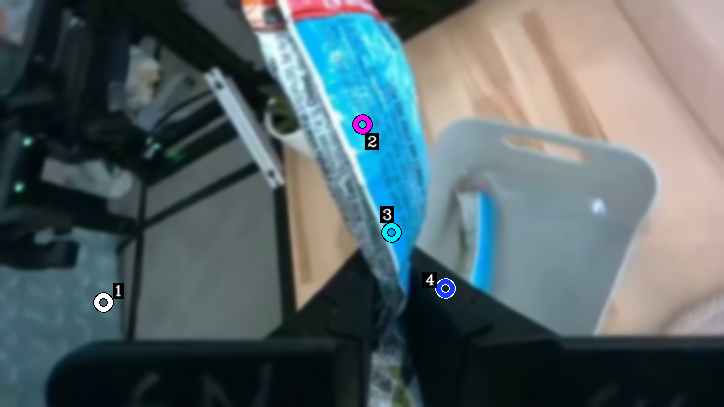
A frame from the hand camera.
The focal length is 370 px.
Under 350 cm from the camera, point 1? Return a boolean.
True
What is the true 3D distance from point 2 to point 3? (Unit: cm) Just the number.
2.5
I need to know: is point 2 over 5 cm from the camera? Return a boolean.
True
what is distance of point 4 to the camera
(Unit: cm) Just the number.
7.6
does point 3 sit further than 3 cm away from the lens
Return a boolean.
True
